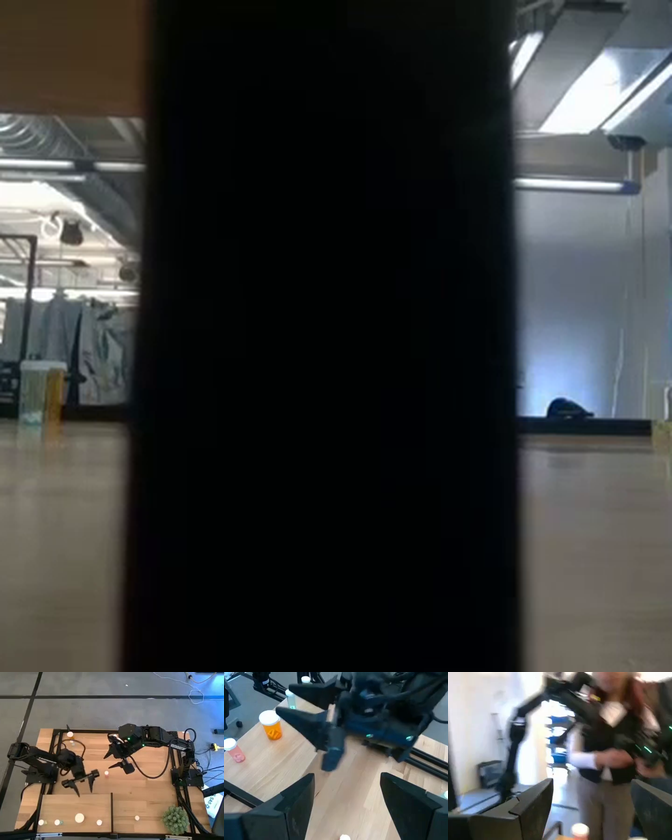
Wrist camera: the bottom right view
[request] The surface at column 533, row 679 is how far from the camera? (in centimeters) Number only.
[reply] 244.7
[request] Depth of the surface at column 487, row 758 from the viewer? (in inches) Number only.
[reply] 99.6
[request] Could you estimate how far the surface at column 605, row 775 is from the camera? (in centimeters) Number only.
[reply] 59.5
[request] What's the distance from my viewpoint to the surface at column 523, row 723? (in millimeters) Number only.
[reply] 612
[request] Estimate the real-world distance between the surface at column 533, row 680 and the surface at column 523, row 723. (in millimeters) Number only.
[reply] 2133
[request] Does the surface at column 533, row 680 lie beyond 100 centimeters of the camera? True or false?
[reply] True
